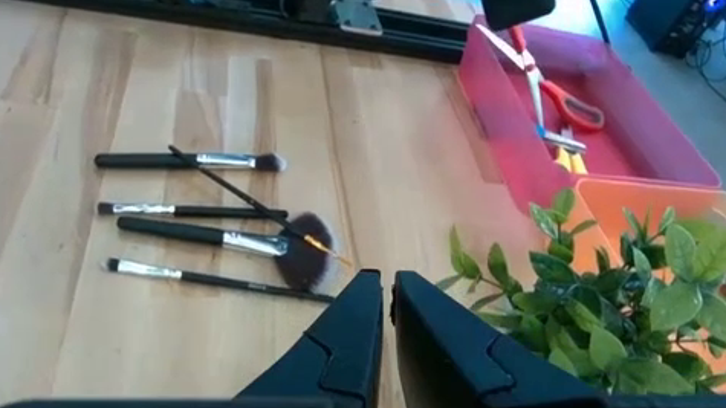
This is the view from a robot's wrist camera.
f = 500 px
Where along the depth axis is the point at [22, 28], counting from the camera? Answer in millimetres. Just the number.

451

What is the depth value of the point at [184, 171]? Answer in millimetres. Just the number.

390

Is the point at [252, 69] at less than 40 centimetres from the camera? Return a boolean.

False

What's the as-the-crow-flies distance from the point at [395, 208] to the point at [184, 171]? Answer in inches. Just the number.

6.8

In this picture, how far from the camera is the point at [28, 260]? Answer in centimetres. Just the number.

30.5

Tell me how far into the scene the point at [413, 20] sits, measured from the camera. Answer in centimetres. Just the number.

62.8

